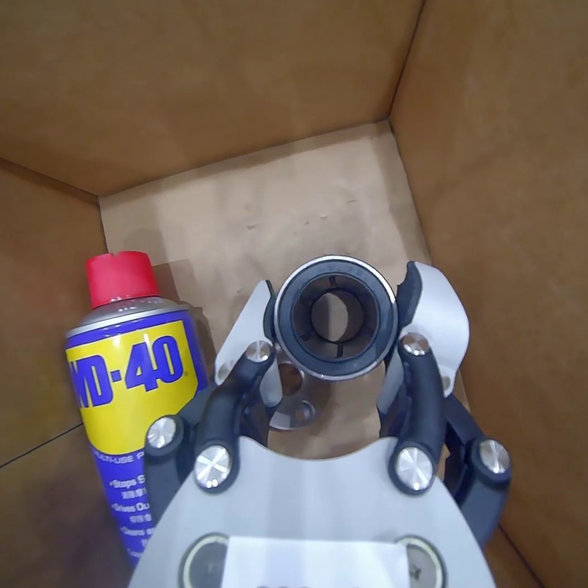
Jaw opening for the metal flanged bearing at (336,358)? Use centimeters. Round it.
5 cm
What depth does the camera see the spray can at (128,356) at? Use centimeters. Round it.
12 cm
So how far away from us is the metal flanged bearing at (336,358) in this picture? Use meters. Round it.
0.11 m
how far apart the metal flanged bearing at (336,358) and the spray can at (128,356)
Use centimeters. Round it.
10 cm
